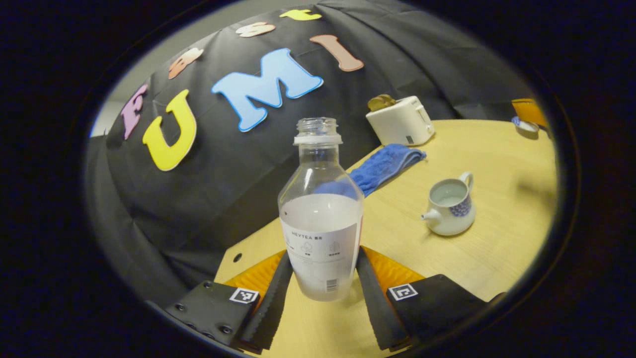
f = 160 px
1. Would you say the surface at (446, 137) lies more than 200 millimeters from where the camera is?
yes
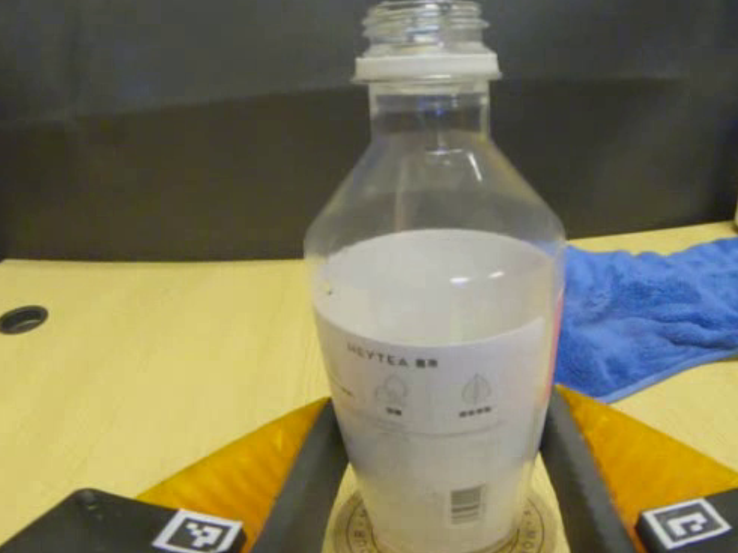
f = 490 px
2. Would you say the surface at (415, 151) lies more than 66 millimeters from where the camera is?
yes
